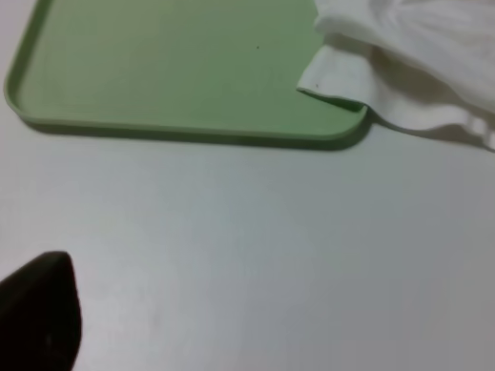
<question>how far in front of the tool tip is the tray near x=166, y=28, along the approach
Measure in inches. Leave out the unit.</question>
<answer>13.7</answer>
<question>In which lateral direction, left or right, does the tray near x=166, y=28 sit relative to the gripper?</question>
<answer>left</answer>
